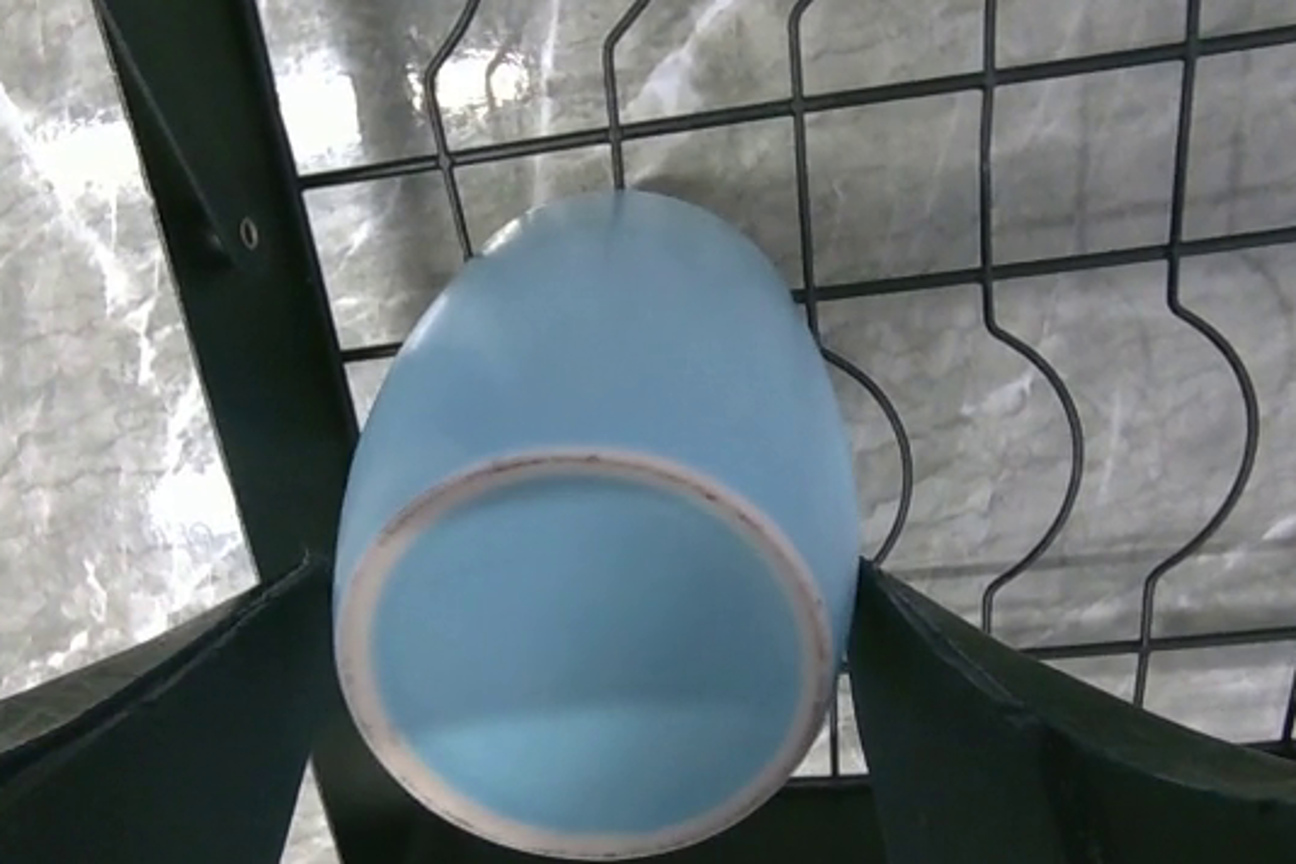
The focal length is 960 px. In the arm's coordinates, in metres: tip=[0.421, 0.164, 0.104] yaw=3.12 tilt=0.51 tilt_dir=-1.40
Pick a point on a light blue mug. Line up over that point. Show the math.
Light blue mug: pixel (588, 622)
Spot straight below the gripper: (583, 588)
Offset right in the image ≈ 0.006 m
Offset up in the image ≈ 0.012 m (measured in the arm's xy plane; from this camera angle, the point appears below the landing spot)
Image right, in the arm's axes = (cos(yaw), sin(yaw)) = (cos(3.12), sin(3.12)) = (-1.000, 0.022)
Image up, in the arm's axes = (-sin(yaw), cos(yaw)) = (-0.022, -1.000)
Move = offset right × image right + offset up × image up = 0.006 × (-1.000, 0.022) + 0.012 × (-0.022, -1.000) = (-0.006, -0.012) m
Target = tip + move = (0.421, 0.164) + (-0.006, -0.012) = (0.415, 0.152) m
Distance to move = √((-0.006)² + (-0.012)²) = 0.013 m
Lined up to begin with (within 0.02 m)? 0.013 < 0.02, so yes
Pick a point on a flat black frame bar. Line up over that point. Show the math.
Flat black frame bar: pixel (222, 212)
Spot straight below the gripper: (583, 588)
Offset right in the image ≈ -0.064 m
Offset up in the image ≈ 0.054 m
Image right, in the arm's axes = (cos(yaw), sin(yaw)) = (cos(3.12), sin(3.12)) = (-1.000, 0.022)
Image up, in the arm's axes = (-sin(yaw), cos(yaw)) = (-0.022, -1.000)
Move = offset right × image right + offset up × image up = -0.064 × (-1.000, 0.022) + 0.054 × (-0.022, -1.000) = (0.063, -0.055) m
Target = tip + move = (0.421, 0.164) + (0.063, -0.055) = (0.484, 0.109) m
Distance to move = √(0.063² + (-0.055)²) = 0.084 m
Lined up to begin with (within 0.02 m)? 0.084 ≥ 0.02, so no
